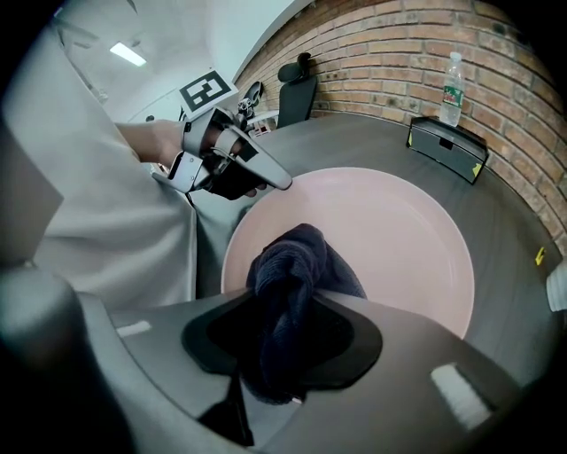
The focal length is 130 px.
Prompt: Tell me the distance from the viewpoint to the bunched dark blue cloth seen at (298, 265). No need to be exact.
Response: ~9 centimeters.

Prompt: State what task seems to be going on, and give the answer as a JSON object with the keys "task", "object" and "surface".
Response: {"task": "handling a cloth over a plate, possibly to wipe it", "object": "dark blue cloth", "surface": "pale pink plate"}

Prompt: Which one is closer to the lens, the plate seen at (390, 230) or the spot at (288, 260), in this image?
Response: The spot at (288, 260).

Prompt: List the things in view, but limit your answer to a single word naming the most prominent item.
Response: Plate

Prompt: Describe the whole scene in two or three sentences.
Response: A gripper at the bottom of the view holds a dark blue cloth over a pale pink round plate on a dark grey table. On the left, a hand holds another gripper device with a black-and-white square marker on it. Behind the table are a brick wall, a black chair, and a clear bottle standing on a dark box.

